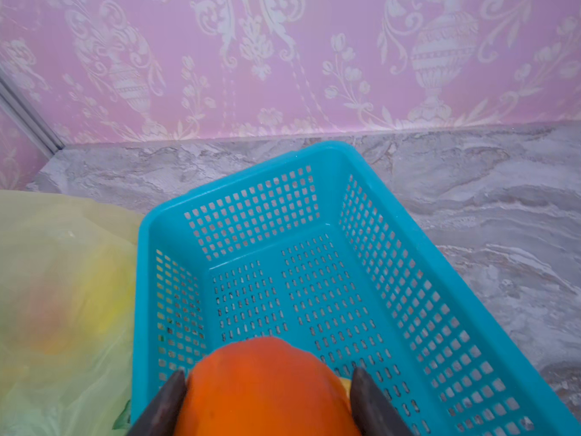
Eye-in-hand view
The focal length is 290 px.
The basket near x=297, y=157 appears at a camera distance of 34.9 cm.
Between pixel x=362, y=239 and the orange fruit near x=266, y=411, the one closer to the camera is the orange fruit near x=266, y=411.
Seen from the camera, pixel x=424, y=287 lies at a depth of 25.2 cm.
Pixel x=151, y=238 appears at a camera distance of 31.3 cm.
